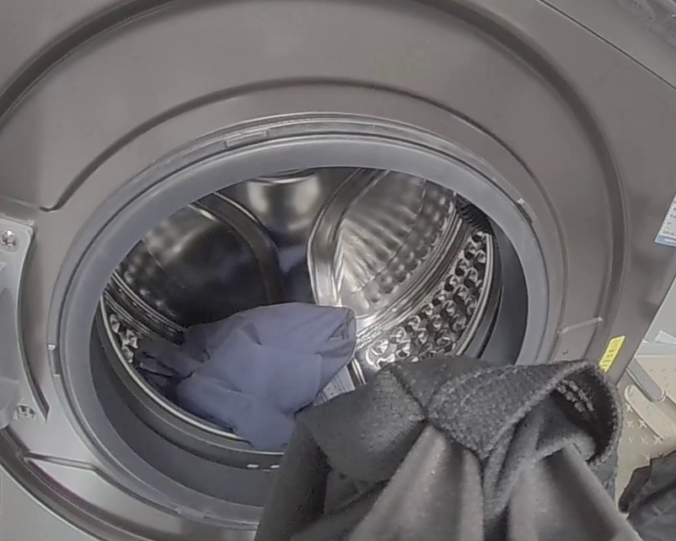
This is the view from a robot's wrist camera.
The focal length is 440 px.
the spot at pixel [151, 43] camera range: 17.2cm
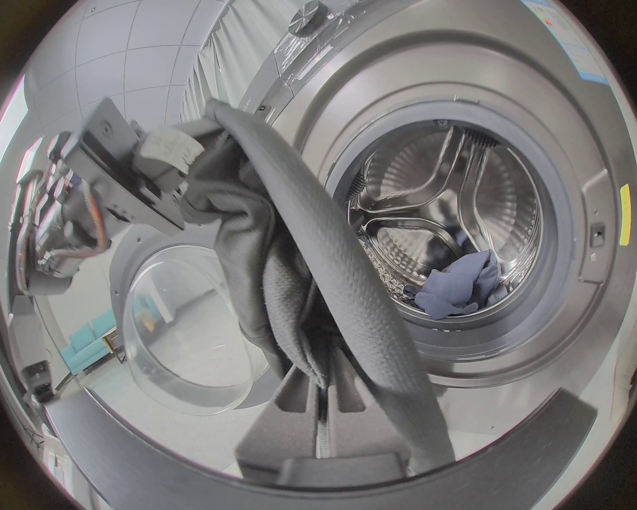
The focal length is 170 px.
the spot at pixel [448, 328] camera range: 22.5cm
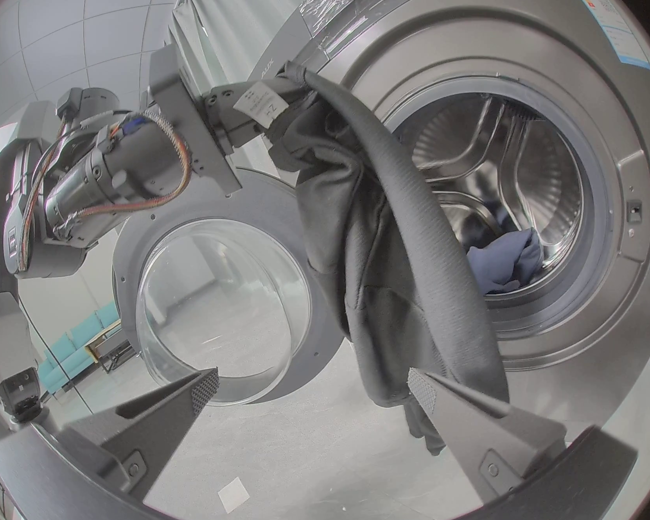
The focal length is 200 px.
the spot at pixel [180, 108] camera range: 6.8cm
